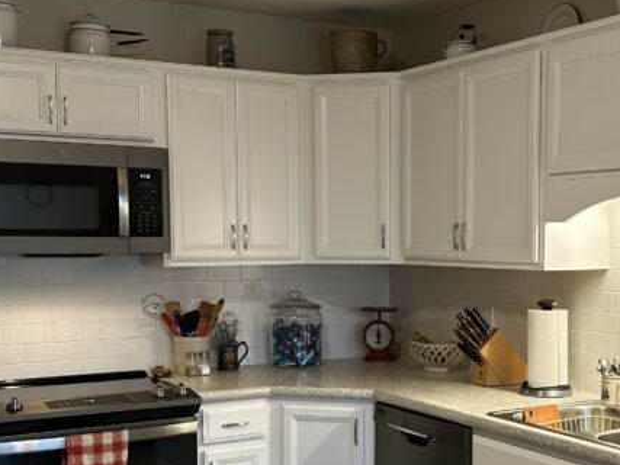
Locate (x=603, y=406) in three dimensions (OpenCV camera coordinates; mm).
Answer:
(1017, 601, 3426)

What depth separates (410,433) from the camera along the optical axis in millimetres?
3644

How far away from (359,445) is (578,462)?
123 centimetres

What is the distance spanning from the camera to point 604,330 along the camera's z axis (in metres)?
3.61

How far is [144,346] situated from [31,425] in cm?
92

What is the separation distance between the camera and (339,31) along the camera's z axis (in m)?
4.56

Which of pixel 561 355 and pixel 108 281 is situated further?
pixel 108 281

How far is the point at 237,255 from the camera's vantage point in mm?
4285

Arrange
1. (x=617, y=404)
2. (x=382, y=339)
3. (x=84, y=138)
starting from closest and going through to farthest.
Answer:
(x=617, y=404), (x=84, y=138), (x=382, y=339)

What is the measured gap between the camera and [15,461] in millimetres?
3528

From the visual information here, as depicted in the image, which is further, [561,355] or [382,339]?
[382,339]

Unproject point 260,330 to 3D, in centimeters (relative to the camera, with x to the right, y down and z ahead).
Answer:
(-22, 45, 465)

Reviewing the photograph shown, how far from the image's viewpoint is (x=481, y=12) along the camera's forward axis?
14.3ft

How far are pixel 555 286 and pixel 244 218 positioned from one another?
1.32 m

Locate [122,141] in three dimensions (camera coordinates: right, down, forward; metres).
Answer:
(-0.72, -0.34, 4.08)

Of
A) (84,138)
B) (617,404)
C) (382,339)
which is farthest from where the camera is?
(382,339)

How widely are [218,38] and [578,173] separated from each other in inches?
69.6

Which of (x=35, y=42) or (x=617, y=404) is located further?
(x=35, y=42)

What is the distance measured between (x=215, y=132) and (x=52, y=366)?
116 centimetres

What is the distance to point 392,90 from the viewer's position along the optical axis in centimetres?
432

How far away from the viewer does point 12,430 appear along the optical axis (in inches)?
138

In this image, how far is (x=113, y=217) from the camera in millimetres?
4012

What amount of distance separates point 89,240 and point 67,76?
615 millimetres
